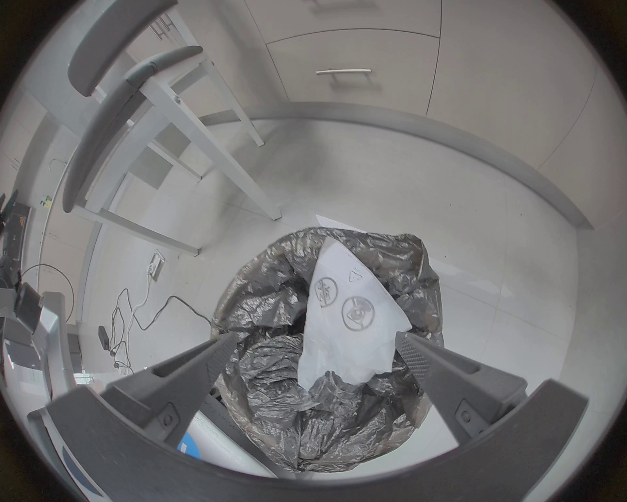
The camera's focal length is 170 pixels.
What's the z-distance of the surface at column 175, row 194 from the camera? Measure in mm. Reply in plain English.
The surface at column 175, row 194 sits about 690mm away.
How far is the surface at column 250, row 153 beyond the surface at column 199, row 290 as seen from the camera? Measure in mm. Reply in plain English.
117mm behind.
Looking at this photo, would you say the surface at column 281, row 177 is nearer to the camera than the surface at column 222, row 179? (Y/N)
Y.
From the surface at column 250, row 153, how far is the surface at column 222, row 179? Measure in mm. Reply in plain English.
They're about 154mm apart.
Tell me if the surface at column 443, row 181 is beyond 160mm from the camera. (Y/N)
Y.
In this picture, how far from the camera is the surface at column 430, row 311? Measure in mm. Reply in plain English.
Approximately 120mm.
The surface at column 430, row 311 to the surface at column 281, row 177, how far? Measure in mm. Reply in plain English.
My estimate is 535mm.
